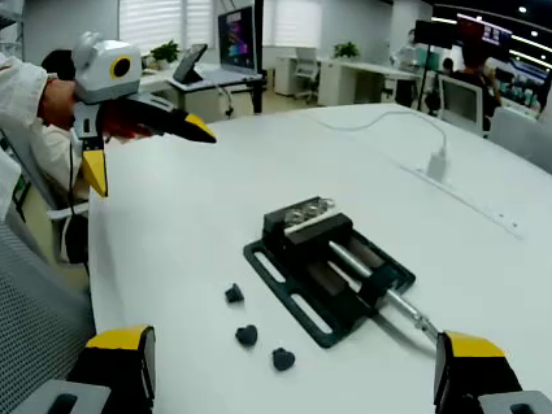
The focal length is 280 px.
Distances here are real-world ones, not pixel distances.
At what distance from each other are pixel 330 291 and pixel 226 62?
1.01 meters

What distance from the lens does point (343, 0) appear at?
4.33 meters

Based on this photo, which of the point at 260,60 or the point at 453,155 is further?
the point at 260,60

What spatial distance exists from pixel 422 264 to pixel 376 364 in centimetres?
15.2

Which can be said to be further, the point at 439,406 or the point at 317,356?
the point at 317,356

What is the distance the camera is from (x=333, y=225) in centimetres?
28.8

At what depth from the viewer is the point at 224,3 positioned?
3482mm

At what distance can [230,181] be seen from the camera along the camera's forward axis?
455 mm

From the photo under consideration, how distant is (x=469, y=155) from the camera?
0.64 m

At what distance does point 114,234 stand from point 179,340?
194 millimetres

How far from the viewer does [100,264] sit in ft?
0.93

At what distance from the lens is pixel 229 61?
0.95 m

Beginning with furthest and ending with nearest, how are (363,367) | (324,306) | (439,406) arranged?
(324,306), (363,367), (439,406)

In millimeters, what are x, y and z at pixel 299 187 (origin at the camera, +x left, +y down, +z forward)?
(-38, -31, 442)

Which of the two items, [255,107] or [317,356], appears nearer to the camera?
[317,356]

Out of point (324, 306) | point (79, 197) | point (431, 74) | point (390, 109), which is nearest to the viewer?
point (324, 306)

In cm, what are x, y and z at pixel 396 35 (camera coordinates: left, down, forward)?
(-254.6, -367.0, 464.9)

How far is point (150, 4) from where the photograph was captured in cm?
307.3

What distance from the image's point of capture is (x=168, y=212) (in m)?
0.38

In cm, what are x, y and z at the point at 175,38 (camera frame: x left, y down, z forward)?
(163.0, -267.7, 359.6)

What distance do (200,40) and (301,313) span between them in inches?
185.99

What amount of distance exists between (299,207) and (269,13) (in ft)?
16.22

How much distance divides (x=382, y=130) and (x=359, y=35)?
558.4cm
